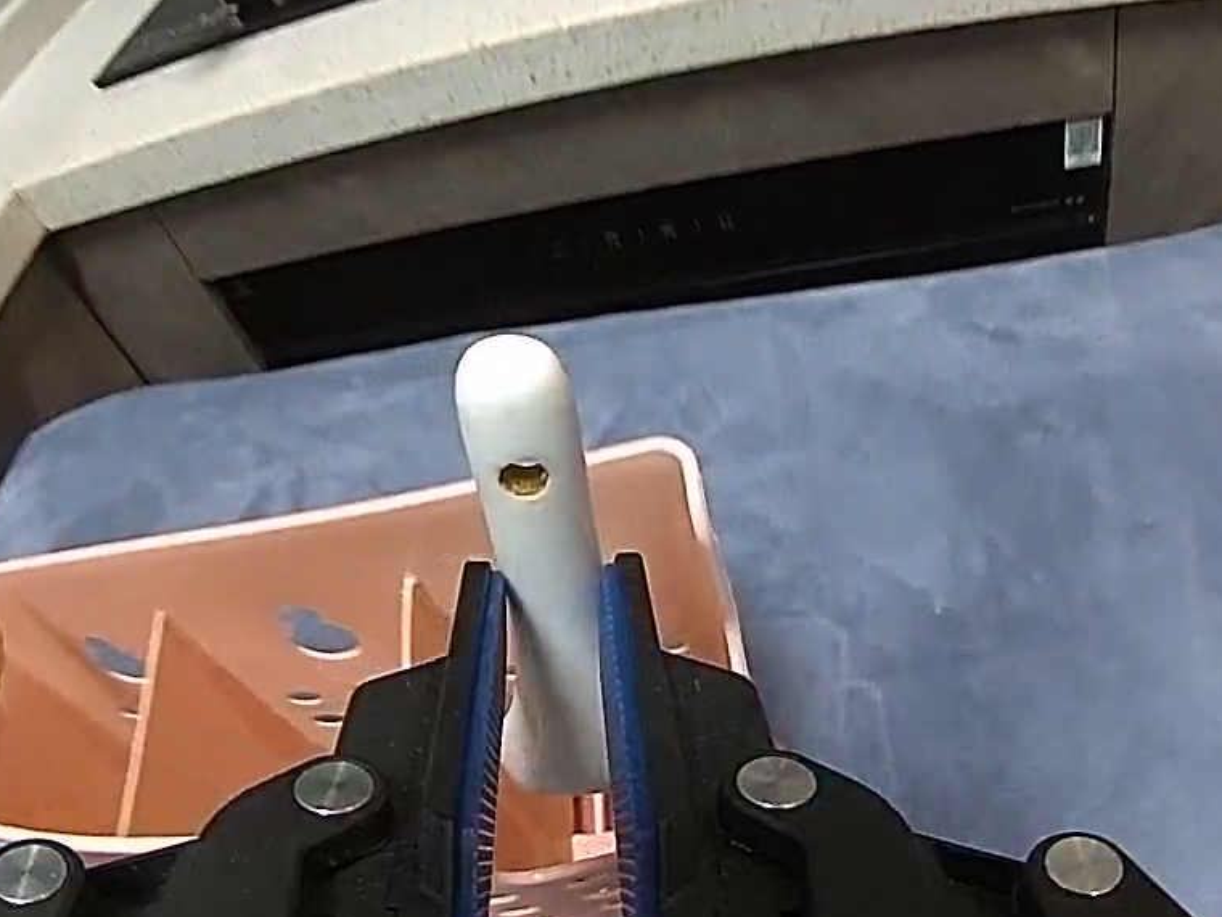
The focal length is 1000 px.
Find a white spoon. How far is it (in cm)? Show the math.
Position in the image: (534, 555)
Endpoints: (499, 571), (602, 555)
Apparent span = √((602 - 499)² + (571 - 555)²) = 104 px
Actual span ≈ 1.2 cm
Distance from the camera = focal length · actual span / apparent span = 1000 · 1.2 / 104 = 11.5 cm
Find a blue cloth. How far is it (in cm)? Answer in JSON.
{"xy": [1113, 588], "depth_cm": 26.3}
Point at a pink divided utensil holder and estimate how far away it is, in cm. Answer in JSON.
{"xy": [261, 684], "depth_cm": 22.3}
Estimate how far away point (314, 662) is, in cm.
21.7
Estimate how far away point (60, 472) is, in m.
0.451
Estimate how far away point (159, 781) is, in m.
0.189
